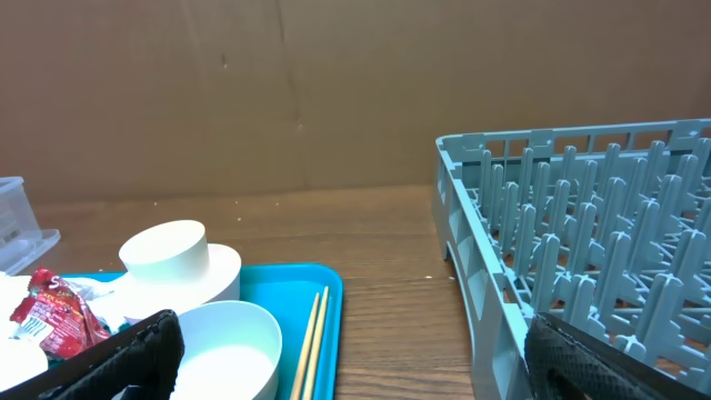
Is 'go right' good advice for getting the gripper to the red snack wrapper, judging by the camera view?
No.

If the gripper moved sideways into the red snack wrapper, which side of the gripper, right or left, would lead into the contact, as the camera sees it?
Left.

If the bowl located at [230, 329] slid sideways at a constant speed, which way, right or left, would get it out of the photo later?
Right.

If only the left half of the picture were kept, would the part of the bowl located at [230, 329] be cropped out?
No.

